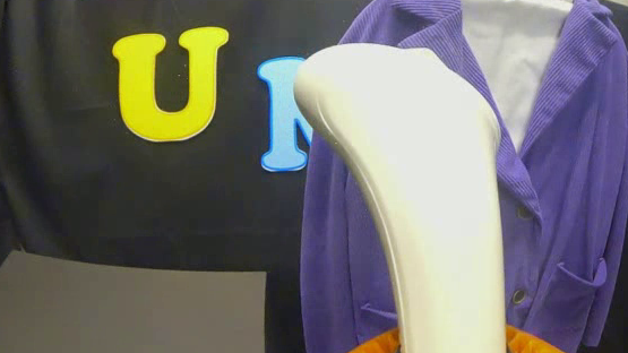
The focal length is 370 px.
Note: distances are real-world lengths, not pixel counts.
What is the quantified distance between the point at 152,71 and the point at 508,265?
0.901m

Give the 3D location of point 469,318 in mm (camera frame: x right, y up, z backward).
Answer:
(43, -50, -97)

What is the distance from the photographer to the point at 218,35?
838 mm

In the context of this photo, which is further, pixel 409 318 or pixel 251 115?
pixel 251 115

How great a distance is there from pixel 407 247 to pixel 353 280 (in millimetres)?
295

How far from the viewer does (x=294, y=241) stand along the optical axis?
0.976 metres

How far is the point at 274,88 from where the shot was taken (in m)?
0.881

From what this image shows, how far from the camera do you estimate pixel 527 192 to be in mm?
327

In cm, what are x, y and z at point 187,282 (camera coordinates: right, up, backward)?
(-19.7, -16.8, -50.3)

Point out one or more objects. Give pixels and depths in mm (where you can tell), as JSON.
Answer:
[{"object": "garment steamer", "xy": [431, 224], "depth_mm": 107}, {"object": "white shirt", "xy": [516, 49], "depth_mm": 322}, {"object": "purple corduroy jacket", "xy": [577, 178], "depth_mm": 333}, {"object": "grey flat board", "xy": [138, 336]}]

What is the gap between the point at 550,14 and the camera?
0.991 feet

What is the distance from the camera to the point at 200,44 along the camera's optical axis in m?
0.840

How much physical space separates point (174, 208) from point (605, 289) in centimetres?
95.1

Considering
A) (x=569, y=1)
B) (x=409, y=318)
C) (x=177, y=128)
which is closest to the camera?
(x=409, y=318)

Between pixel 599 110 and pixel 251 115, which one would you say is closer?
pixel 599 110

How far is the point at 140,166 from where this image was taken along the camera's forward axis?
35.35 inches

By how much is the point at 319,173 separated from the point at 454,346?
0.971 feet

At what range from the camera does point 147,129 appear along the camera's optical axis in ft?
2.902
